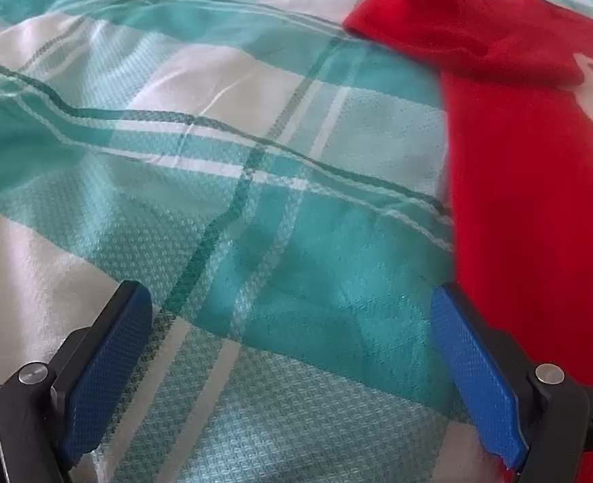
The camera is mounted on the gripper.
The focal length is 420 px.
the point at (243, 85) range from camera = 21.7 centimeters
depth reading for the point at (389, 96) = 23.2 centimeters
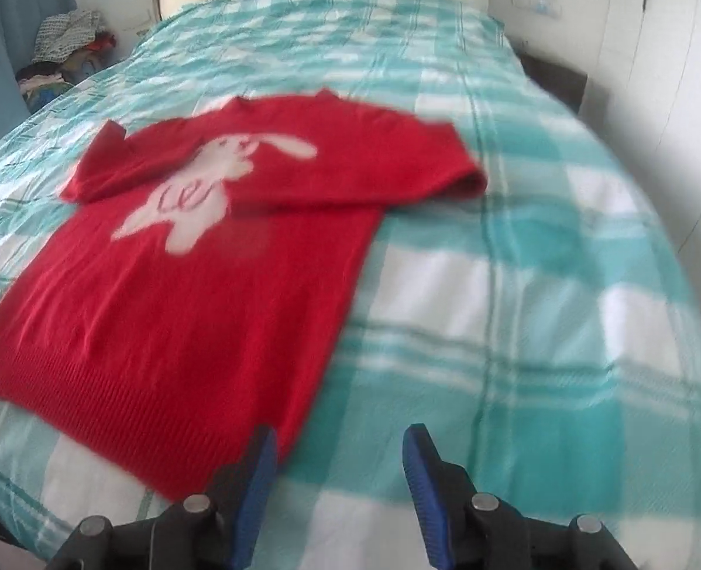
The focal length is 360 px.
the point at (572, 329) range from camera = 21.3 centimeters
depth reading for the point at (268, 232) = 27.1 centimeters
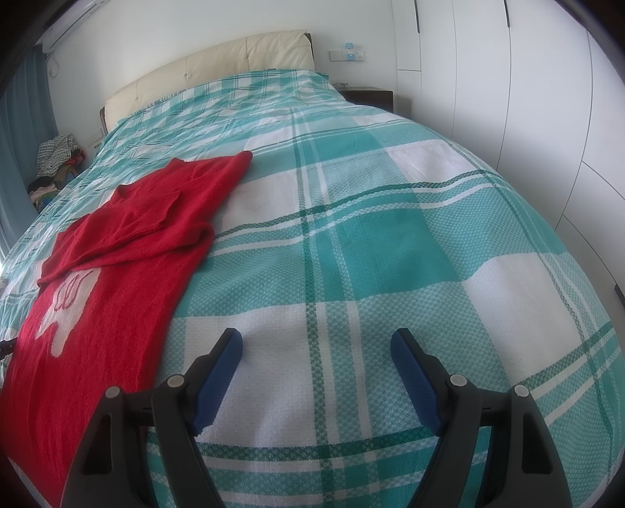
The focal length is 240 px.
the point at (255, 89) range from camera = 102.8 centimeters
depth reading for the point at (437, 408) = 6.1 centimeters
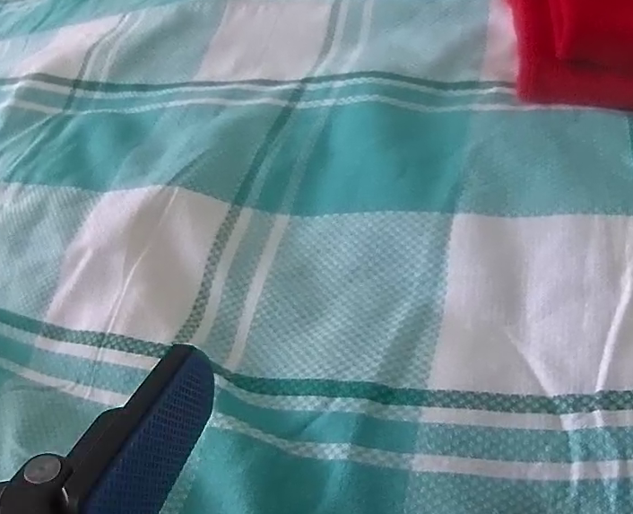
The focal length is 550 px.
the point at (342, 221) range from camera = 22.8 centimeters
depth reading for the point at (595, 169) = 21.2 centimeters
